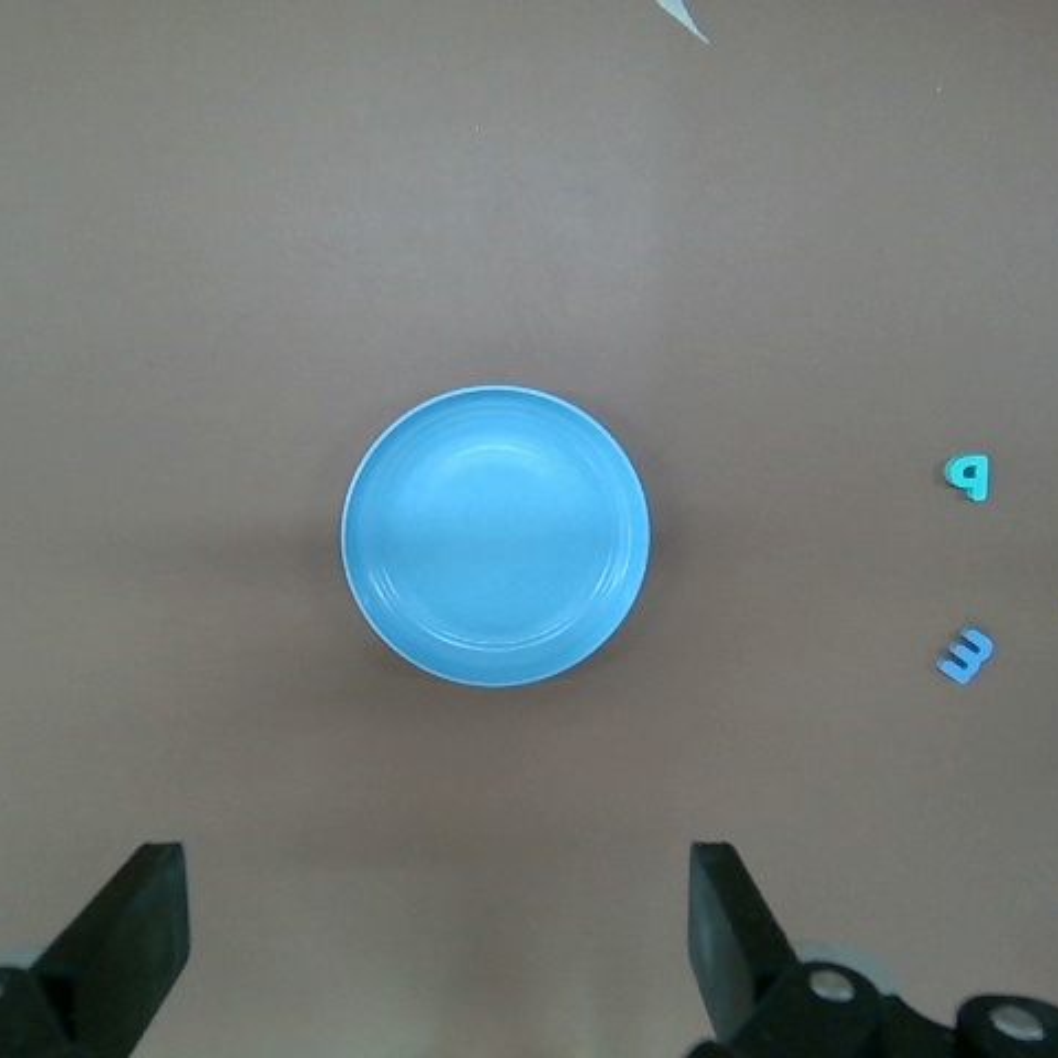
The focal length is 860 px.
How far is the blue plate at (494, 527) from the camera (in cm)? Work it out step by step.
Physical size ≈ 19.6 cm
Edge pixels: (342, 535), (649, 535)
Apparent size = 649 - 342 = 307 px
Depth = focal length × physical size / apparent size = 860 × 19.6 / 307 = 54.9 cm
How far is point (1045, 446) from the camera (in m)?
0.57
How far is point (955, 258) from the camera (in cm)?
54.6
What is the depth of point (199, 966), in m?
0.64
